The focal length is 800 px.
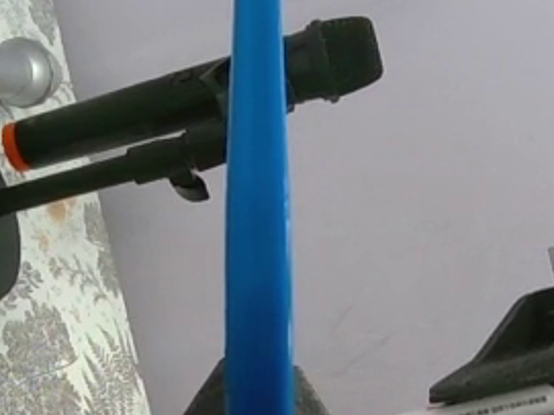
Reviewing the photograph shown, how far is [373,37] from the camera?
1.604ft

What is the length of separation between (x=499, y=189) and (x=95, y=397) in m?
0.416

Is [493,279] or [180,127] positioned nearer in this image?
[180,127]

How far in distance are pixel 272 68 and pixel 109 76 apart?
0.749m

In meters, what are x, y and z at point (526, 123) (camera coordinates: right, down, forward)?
(0.234, -0.078, 0.764)

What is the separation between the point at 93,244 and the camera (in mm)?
713

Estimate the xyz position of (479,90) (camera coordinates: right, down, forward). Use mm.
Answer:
(191, -109, 772)

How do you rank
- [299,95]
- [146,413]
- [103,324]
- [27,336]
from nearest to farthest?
[299,95] < [27,336] < [103,324] < [146,413]

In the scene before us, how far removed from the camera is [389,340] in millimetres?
767

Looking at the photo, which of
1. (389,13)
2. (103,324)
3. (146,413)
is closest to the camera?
(103,324)

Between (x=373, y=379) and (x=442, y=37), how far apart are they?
0.333m

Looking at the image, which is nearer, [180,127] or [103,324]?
[180,127]

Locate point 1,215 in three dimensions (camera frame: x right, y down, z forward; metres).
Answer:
(-0.165, 0.005, 0.479)

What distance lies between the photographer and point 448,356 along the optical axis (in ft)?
2.484

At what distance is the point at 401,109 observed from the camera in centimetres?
78.0

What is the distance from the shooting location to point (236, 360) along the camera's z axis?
0.085 m

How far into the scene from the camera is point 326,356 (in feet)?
2.537

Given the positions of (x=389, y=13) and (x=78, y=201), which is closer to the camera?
(x=78, y=201)

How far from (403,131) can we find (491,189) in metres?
0.099

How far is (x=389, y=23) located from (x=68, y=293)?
399mm

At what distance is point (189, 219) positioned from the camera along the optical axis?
78.9 centimetres

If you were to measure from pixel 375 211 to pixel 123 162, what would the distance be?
36.6 cm

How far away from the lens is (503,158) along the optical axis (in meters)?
0.765
